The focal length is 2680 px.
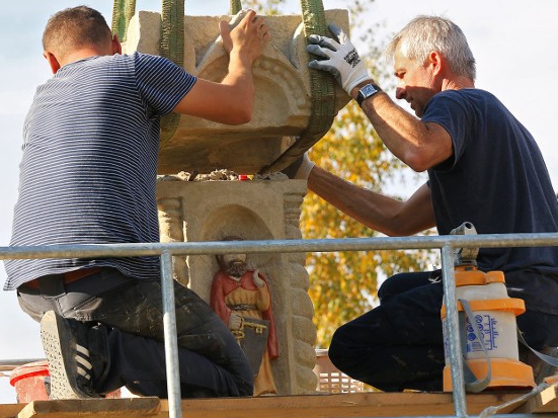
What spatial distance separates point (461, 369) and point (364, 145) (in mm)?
19415

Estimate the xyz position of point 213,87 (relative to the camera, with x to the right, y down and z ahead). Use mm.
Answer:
(-265, -489, 10766)

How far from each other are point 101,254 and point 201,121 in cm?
336

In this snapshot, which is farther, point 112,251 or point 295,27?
point 295,27

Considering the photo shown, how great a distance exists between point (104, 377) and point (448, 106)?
2265 mm

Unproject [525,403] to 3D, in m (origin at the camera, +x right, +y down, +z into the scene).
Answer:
(0.91, 0.72, 9.88)

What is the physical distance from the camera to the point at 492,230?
11.4 metres

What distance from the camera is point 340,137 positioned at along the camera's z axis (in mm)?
29028

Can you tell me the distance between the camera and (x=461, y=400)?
9468 mm

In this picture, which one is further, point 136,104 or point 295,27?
point 295,27

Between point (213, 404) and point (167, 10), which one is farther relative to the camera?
point (167, 10)

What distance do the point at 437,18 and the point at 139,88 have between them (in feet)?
9.14

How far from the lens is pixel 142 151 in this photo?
412 inches

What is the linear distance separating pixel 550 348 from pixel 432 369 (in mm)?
662

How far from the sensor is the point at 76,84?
10.5 meters

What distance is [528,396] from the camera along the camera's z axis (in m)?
9.68

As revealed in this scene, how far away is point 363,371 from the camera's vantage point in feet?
39.3

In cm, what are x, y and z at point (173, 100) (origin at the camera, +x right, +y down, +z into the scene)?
(-41, -43, 1053)

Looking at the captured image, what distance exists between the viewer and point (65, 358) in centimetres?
951

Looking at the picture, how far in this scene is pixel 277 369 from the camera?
12762 mm

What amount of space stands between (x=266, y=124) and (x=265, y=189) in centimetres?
40
